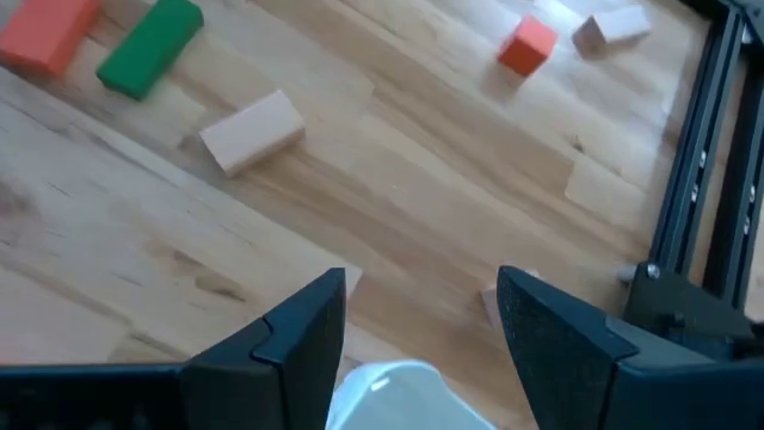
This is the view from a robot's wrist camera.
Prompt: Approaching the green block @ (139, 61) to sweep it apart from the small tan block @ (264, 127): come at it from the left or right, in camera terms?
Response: right

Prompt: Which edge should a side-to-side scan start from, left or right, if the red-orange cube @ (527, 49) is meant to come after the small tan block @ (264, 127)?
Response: left

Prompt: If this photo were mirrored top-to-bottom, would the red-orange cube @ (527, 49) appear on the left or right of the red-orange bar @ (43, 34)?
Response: right

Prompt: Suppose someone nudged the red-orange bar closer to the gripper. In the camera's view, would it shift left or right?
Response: right

